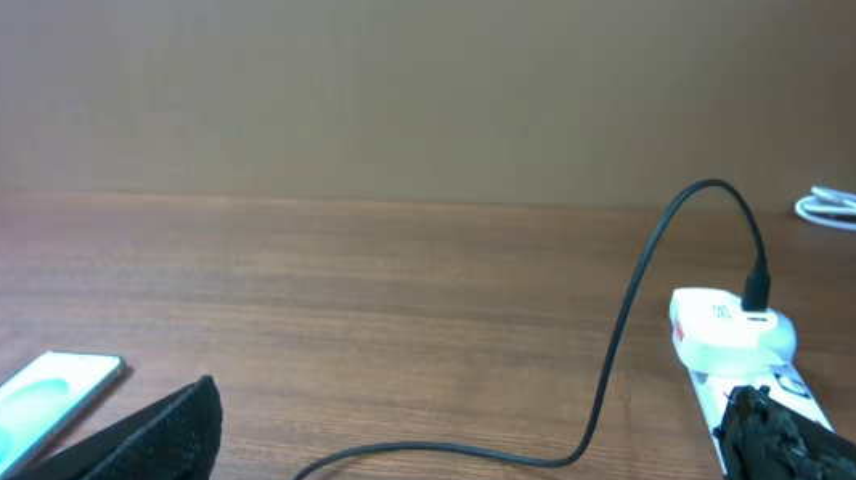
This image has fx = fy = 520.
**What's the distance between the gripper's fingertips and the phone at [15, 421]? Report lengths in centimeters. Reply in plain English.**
The gap from the gripper tips to the phone at [15, 421] is around 39.0 cm.

